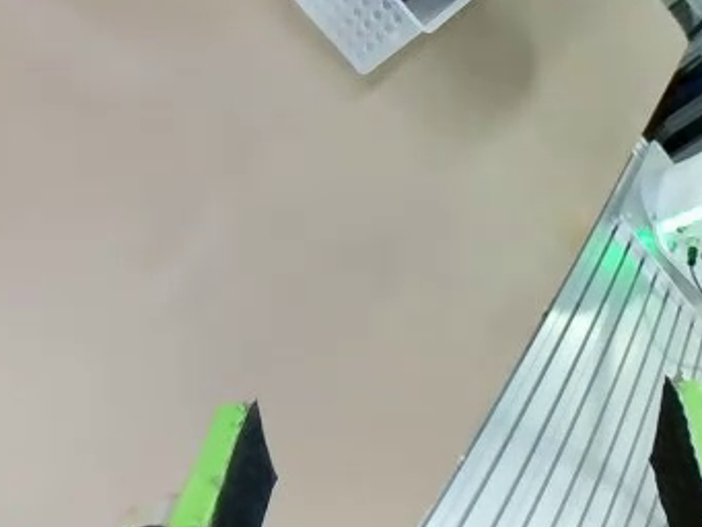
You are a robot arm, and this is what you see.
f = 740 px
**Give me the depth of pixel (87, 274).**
Looks like 0.360 metres.

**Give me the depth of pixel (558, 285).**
Looks like 0.575 metres.

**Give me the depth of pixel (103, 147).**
Looks like 0.393 metres.

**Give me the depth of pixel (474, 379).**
Looks like 0.482 metres.

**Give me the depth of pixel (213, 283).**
Looks like 0.402 metres.

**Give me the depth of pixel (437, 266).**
Looks like 0.505 metres.

